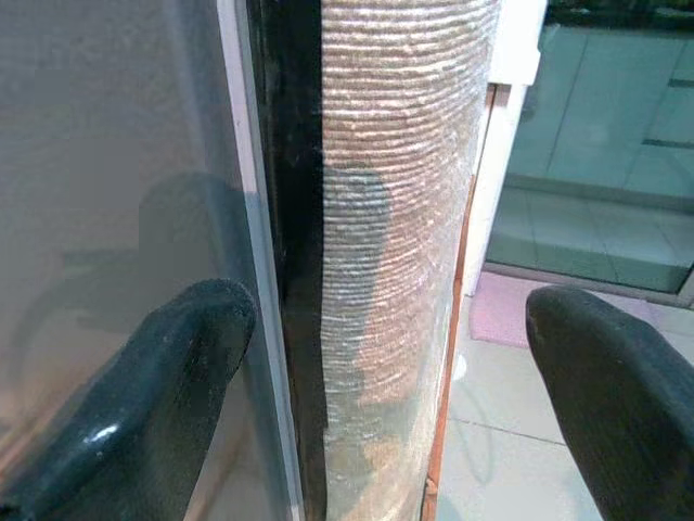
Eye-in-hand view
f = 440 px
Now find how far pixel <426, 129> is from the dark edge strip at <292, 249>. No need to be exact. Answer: 4 cm
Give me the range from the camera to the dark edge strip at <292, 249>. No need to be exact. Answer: 9 cm
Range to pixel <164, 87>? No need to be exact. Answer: 8 cm
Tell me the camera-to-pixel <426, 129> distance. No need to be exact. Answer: 9 cm
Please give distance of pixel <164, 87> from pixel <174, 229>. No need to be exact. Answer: 3 cm
